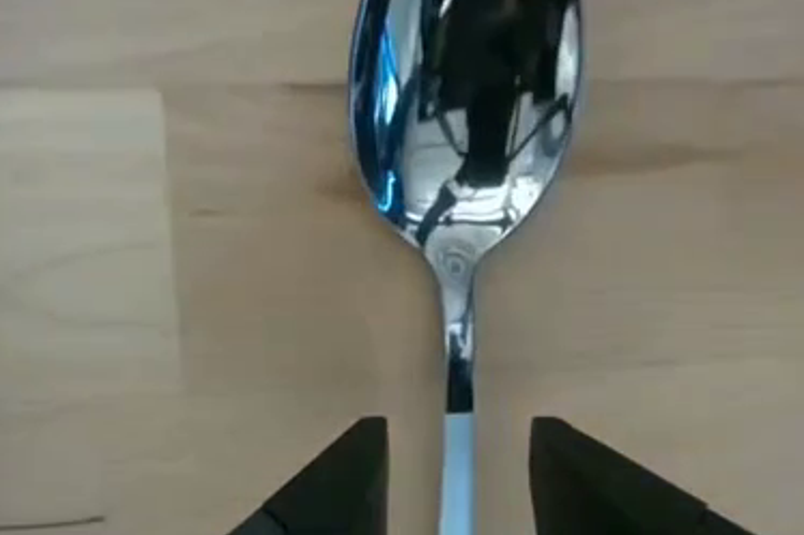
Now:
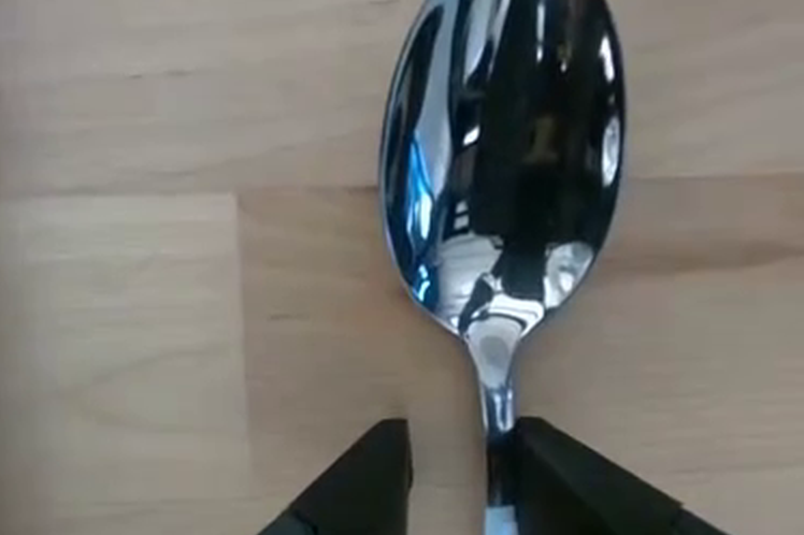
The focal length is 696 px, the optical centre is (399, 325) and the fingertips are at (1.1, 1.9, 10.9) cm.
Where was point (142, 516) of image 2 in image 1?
[70, 413]
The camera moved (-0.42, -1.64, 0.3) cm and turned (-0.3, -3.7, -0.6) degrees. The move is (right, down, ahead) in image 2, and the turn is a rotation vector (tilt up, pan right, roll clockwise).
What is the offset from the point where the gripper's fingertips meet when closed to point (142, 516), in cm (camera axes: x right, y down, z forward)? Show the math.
Same point in image 1: (70, 413)
Lens distortion: small
With the camera's turn undone = (70, 413) rotated by (0.3, 3.7, 0.6) degrees = (123, 404)
Parallax in y = 404 − 516 = -112 px
Pixels from centre = 404 − 325 = 79 px
Depth = (focal length × move down − pixels from centre × move ahead) / parallax = (696 × (-1.64) − 79 × 0.3) / (-112) = (-1141.44 − 23.7) / (-112) = -1165.14 / (-112) = 10.4 cm
Right of the camera = (x − centre x) × depth / focal length = (142 − 399) × 10.4 / 696 = -3.8 cm
Down from the camera = (y − centre y) × depth / focal length = (516 − 325) × 10.4 / 696 = 2.9 cm
From the fingertips = (right, down, depth) − fingertips = (-3.8, 2.9, 10.4) − (1.1, 1.9, 10.9) = (-4.9, 1.0, -0.5) cm
Between the fingers? maybe
